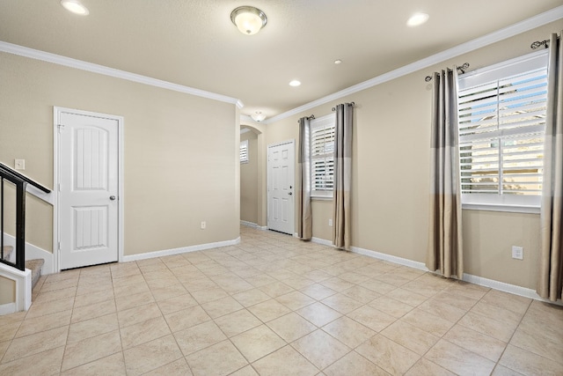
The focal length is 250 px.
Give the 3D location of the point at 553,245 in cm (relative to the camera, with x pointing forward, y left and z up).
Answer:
(229, -245, -51)

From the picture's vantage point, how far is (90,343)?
1.80 m

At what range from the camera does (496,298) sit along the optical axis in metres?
2.51

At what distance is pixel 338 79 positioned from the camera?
390 centimetres

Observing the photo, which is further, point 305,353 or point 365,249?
point 365,249

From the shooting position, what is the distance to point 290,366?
1.57 meters

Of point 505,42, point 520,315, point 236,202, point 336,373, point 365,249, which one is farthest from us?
point 236,202

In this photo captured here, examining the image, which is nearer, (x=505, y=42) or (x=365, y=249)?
(x=505, y=42)

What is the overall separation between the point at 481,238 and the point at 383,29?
2507mm

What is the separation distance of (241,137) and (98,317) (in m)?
5.67

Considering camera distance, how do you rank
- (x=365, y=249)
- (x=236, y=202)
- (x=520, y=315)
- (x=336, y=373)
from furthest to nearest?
(x=236, y=202) > (x=365, y=249) > (x=520, y=315) > (x=336, y=373)

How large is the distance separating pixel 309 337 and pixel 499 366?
3.91 feet

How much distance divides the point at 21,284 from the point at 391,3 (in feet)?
13.5

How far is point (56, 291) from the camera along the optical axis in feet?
8.71

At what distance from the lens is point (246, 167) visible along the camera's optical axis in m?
7.03

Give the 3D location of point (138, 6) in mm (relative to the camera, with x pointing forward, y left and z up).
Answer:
(2285, 1287, 1631)

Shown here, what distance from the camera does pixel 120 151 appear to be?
3.63 metres

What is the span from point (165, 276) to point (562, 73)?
14.9 ft

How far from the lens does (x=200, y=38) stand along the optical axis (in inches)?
109

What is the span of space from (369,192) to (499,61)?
2.14m

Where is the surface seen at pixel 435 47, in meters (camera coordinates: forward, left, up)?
(3.00, -1.81, 1.65)

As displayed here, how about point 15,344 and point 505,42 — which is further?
point 505,42

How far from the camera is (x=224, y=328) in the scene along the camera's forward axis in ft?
6.57
